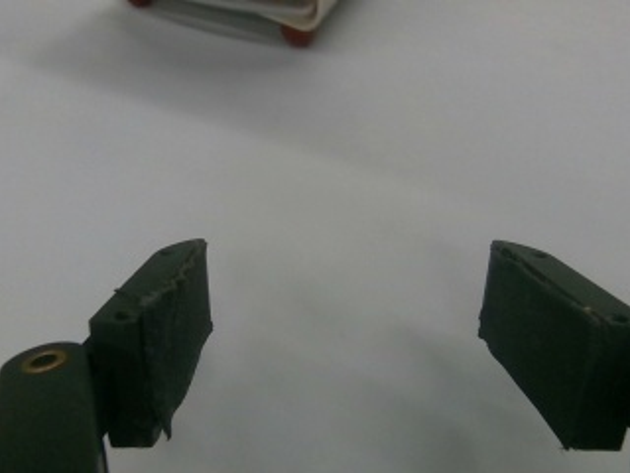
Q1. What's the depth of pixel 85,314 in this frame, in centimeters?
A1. approx. 12.5 cm

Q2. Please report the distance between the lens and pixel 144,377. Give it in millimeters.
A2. approx. 66 mm

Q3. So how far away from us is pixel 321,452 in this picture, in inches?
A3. approx. 4.2 in

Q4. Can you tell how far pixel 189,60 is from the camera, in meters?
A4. approx. 0.197 m

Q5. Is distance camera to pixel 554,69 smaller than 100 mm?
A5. no

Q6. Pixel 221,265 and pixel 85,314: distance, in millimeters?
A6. approx. 42 mm

